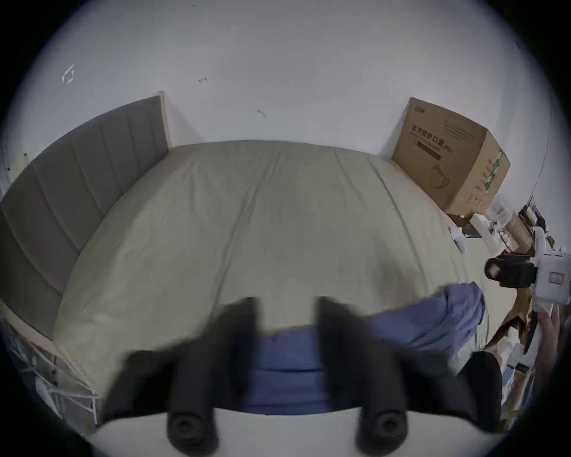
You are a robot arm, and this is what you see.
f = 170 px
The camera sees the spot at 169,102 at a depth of 0.65 meters.
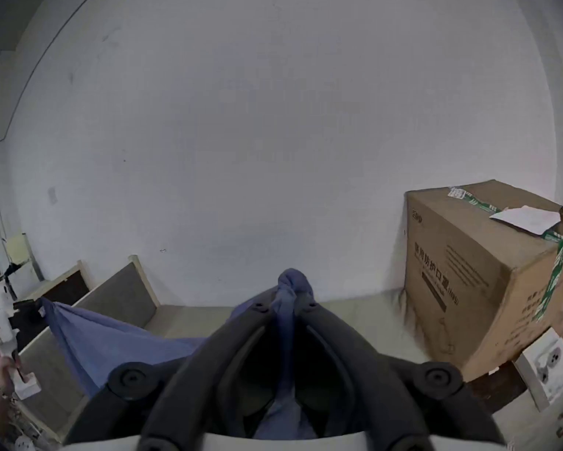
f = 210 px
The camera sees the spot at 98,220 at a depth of 1.10 meters.
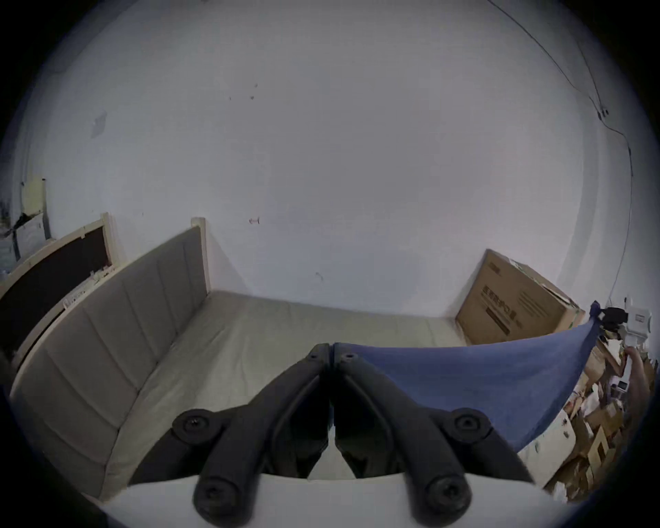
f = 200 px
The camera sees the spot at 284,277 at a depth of 0.94 meters.
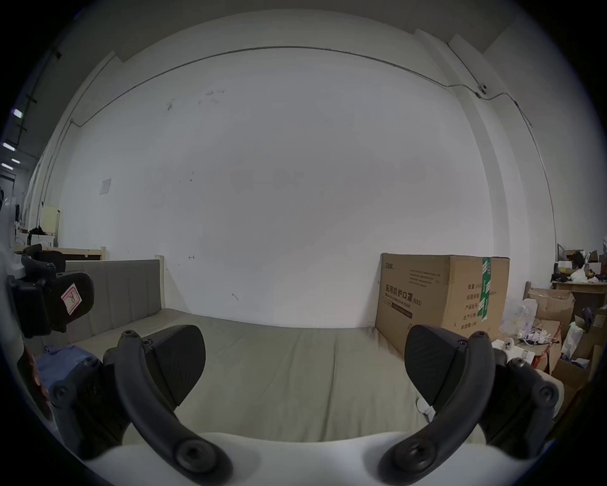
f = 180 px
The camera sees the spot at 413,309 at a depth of 0.68 meters.
